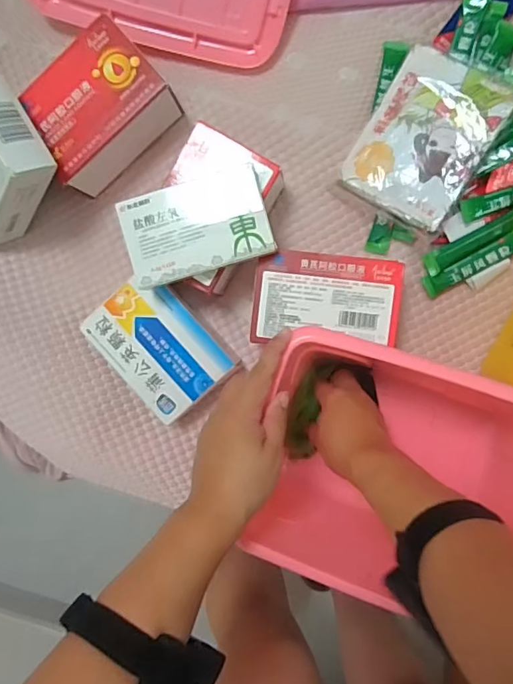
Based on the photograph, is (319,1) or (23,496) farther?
(23,496)

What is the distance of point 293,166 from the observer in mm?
539

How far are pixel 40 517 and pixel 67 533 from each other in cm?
7.7

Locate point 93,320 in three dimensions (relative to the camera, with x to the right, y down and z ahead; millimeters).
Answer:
(-165, -21, 512)

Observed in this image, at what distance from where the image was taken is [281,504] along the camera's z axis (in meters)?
0.54

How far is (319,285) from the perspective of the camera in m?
0.47

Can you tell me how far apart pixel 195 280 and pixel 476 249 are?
283 mm

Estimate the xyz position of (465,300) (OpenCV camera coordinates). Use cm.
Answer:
(22.0, -4.3, 52.5)

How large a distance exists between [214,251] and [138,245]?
70 mm

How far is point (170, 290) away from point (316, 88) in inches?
10.21

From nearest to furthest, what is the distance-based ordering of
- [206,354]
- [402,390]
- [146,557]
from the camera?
[146,557], [206,354], [402,390]

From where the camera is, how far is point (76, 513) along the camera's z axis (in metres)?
1.27

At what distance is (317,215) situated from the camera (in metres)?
0.54

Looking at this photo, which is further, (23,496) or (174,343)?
(23,496)

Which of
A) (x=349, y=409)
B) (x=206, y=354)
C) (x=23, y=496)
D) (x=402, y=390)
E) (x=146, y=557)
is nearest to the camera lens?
(x=146, y=557)

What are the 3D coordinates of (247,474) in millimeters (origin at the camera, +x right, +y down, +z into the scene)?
(-6, 95, 360)

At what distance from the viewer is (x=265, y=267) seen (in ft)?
1.55

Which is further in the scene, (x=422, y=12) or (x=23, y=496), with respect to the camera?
(x=23, y=496)

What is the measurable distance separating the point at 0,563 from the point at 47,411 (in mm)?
860

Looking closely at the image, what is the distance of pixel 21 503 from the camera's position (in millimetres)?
1221

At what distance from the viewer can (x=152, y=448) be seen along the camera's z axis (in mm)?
551

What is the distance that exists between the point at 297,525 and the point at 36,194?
0.43 metres

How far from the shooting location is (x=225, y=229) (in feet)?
1.48
